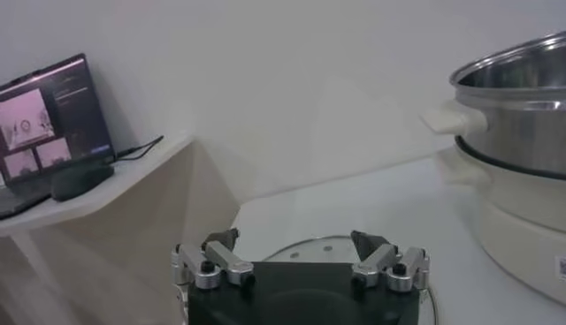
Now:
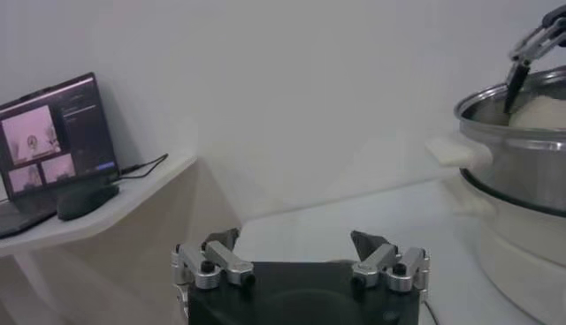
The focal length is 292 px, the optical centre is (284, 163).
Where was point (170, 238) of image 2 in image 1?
[168, 219]
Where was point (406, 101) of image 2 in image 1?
[403, 76]
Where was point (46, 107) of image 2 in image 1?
[37, 90]
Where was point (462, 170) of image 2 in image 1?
[457, 138]
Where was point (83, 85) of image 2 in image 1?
[74, 66]
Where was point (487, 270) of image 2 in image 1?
[482, 240]
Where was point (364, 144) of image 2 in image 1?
[361, 121]
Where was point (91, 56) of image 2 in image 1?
[80, 37]
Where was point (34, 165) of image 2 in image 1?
[29, 150]
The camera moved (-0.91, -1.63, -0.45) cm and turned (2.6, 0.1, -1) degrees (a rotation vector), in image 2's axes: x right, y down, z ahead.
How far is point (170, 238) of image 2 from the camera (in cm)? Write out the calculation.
Match in image 1: (168, 219)
Lens distortion: small
Without the rotation = (168, 219) rotated by (-2.6, -0.1, 1) degrees = (165, 231)
Disparity in y = 231 − 238 = -7 px, too small to triangulate
Depth ≈ 79.8 cm
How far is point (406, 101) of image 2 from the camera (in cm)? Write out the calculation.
Match in image 1: (403, 76)
Lens distortion: small
Without the rotation = (403, 76) rotated by (-2.6, -0.1, 1) degrees = (402, 92)
Disparity in y = 92 − 101 = -9 px, too small to triangulate
Depth ≈ 61.7 cm
